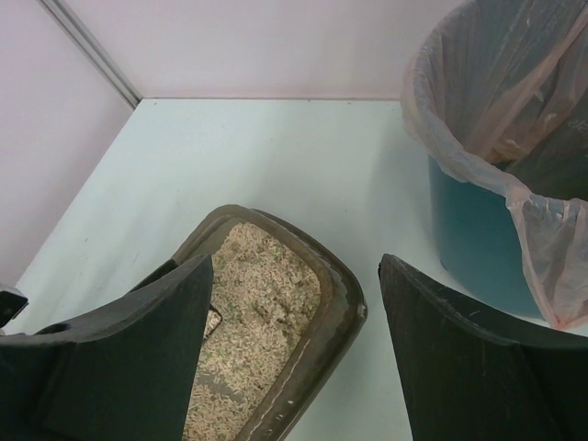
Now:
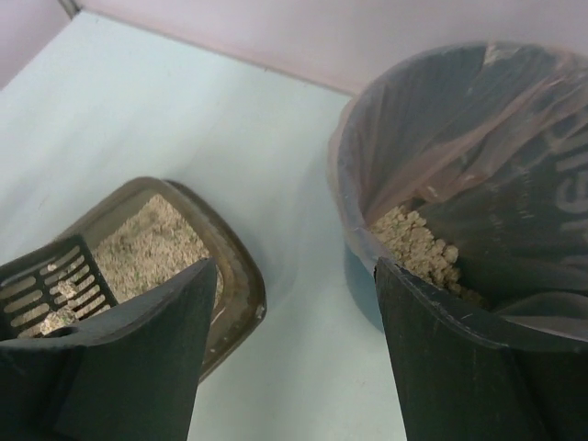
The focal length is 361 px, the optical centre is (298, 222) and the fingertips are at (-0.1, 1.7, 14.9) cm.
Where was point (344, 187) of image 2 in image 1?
[430, 123]
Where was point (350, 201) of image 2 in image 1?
[441, 132]
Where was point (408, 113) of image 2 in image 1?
[469, 63]
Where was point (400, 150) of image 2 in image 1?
[468, 106]
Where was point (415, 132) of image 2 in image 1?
[480, 83]
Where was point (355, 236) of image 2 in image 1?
[457, 158]
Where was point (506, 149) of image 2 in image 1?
[585, 68]
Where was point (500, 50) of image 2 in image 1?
out of view
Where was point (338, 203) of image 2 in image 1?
[428, 139]
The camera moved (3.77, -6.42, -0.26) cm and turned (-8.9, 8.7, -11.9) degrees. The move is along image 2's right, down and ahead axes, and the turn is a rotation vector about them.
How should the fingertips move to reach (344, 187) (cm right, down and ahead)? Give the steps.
Same point in image 1: (430, 123)
Lens distortion: small
Corrected for the turn = (430, 123) rotated by (8.9, -8.7, 11.9) degrees = (399, 91)
Parallax in y = 91 - 187 = -96 px
Pixels from centre = 91 - 222 = -131 px
Depth = (focal length * move down - pixels from centre * move ahead) / parallax = (361 * (-6.42) - (-131) * (-0.26)) / (-96) = (-2317.62 - 34.06) / (-96) = -2351.68 / (-96) = 24.5 cm
Right of the camera = (x - centre x) * depth / focal length = (344 - 298) * 24.5 / 361 = 3.1 cm
Down from the camera = (y - centre y) * depth / focal length = (187 - 222) * 24.5 / 361 = -2.4 cm
From the fingertips = (right, down, depth) - fingertips = (3.1, -2.4, 24.5) - (-0.1, 1.7, 14.9) = (3.2, -4.1, 9.6) cm
Between the fingers? no
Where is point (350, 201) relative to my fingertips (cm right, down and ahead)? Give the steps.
Same point in image 1: (441, 132)
Lens distortion: small
Corrected for the turn = (441, 132) rotated by (8.9, -8.7, 11.9) degrees = (407, 103)
Parallax in y = 103 - 201 = -98 px
Pixels from centre = 103 - 222 = -119 px
Depth = (focal length * move down - pixels from centre * move ahead) / parallax = (361 * (-6.42) - (-119) * (-0.26)) / (-98) = (-2317.62 - 30.94) / (-98) = -2348.56 / (-98) = 24.0 cm
Right of the camera = (x - centre x) * depth / focal length = (350 - 298) * 24.0 / 361 = 3.5 cm
Down from the camera = (y - centre y) * depth / focal length = (201 - 222) * 24.0 / 361 = -1.4 cm
From the fingertips = (right, down, depth) - fingertips = (3.5, -1.4, 24.0) - (-0.1, 1.7, 14.9) = (3.6, -3.1, 9.1) cm
Between the fingers? no
